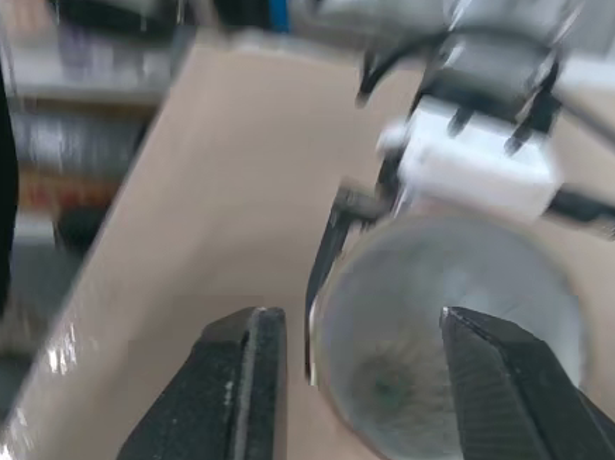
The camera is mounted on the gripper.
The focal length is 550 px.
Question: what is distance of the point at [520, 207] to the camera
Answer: about 17.1 cm

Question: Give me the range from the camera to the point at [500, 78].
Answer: about 22.5 cm

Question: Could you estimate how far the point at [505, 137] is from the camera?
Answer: about 19.4 cm

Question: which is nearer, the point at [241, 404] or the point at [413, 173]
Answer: the point at [241, 404]

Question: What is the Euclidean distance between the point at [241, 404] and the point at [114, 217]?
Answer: about 34.0 cm

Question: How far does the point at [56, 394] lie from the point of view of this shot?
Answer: about 24.7 cm

